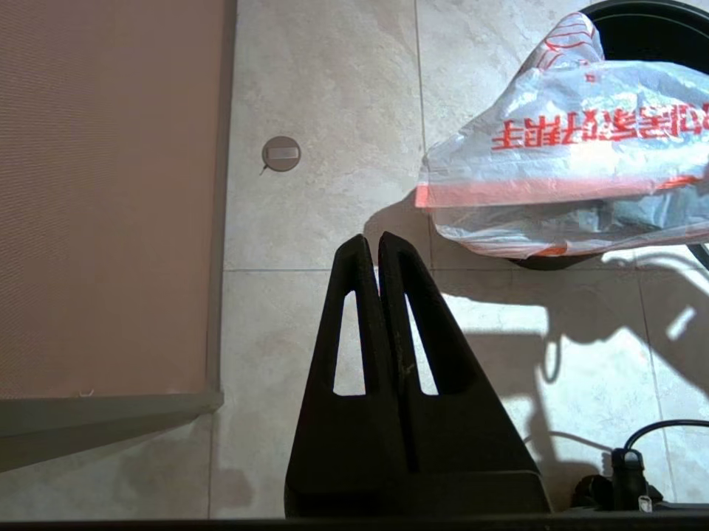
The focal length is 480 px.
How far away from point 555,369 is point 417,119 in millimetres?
448

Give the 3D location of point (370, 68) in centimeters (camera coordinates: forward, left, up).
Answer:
(83.4, -2.6, 34.0)

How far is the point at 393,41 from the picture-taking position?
0.856 m

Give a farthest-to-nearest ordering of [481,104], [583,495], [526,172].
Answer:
1. [481,104]
2. [583,495]
3. [526,172]

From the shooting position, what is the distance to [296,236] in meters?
0.722

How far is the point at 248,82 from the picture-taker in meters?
0.799

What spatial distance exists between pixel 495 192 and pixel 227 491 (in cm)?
49.1

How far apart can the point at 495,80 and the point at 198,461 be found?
76.7 centimetres

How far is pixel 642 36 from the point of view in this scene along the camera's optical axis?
21.84 inches

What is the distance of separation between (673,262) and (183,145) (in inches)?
28.69

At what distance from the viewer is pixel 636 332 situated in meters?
0.714

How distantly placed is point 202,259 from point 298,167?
24.6 centimetres

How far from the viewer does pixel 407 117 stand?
810mm

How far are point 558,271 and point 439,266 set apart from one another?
18.2cm

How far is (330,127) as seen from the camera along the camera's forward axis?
78.9 centimetres

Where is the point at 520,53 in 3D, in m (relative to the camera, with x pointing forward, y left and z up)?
(0.862, -0.291, 0.375)

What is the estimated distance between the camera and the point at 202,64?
62.0cm

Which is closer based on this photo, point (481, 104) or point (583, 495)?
point (583, 495)

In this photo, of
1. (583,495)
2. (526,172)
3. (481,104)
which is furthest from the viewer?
(481,104)

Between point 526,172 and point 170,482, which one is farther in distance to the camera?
point 170,482

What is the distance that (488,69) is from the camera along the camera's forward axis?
2.799ft

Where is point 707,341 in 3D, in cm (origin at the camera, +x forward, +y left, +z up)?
(71.9, -51.6, -11.1)

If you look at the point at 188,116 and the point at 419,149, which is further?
the point at 419,149
